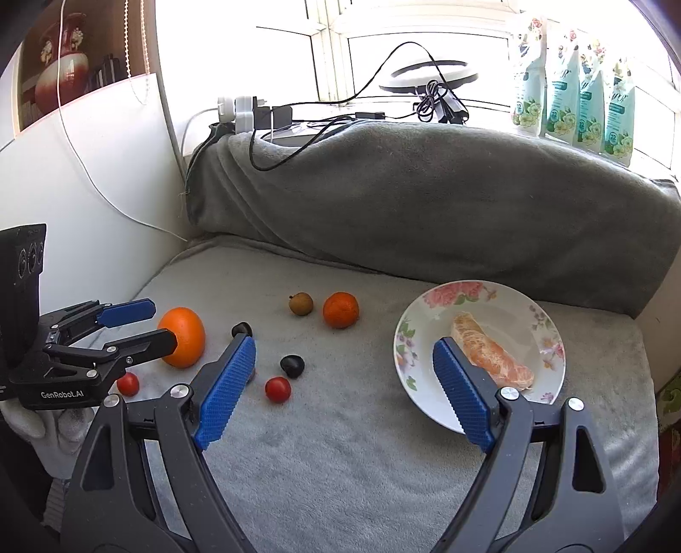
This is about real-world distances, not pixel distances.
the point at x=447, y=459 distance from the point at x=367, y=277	24.8 cm.
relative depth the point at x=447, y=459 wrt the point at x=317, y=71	-66.3 cm.
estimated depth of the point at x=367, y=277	35.4 cm.
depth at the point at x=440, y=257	30.8 cm.
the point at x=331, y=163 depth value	27.4 cm.
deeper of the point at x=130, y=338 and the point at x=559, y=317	The point at x=559, y=317.
